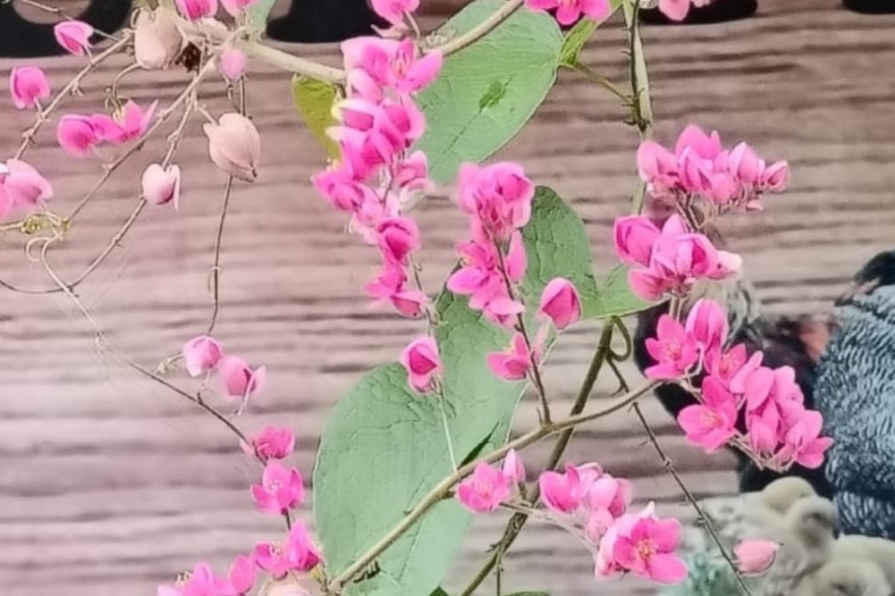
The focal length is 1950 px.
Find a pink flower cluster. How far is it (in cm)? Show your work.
Pixel: (383, 157)
Edges: (388, 303), (400, 8)
Span in the image = √((400 − 388)² + (303 − 8)²) = 295 px
Real span ≈ 8.9 cm
Depth = focal length × real span ÷ span in the image = 1950 × 8.9 ÷ 295 = 58.8 cm
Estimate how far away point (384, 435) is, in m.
0.66
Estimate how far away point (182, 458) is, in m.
0.88
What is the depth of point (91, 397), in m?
0.89
